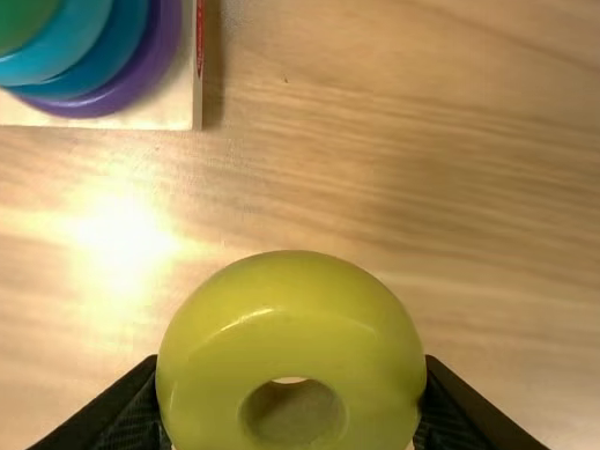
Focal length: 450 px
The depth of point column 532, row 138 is 19.0 centimetres.
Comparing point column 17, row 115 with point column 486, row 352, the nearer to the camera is point column 17, row 115.
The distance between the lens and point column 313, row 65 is 18.7 centimetres.
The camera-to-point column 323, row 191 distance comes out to 19.7 centimetres.
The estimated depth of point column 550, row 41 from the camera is 18.3 centimetres.
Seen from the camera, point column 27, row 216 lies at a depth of 20.3 centimetres.
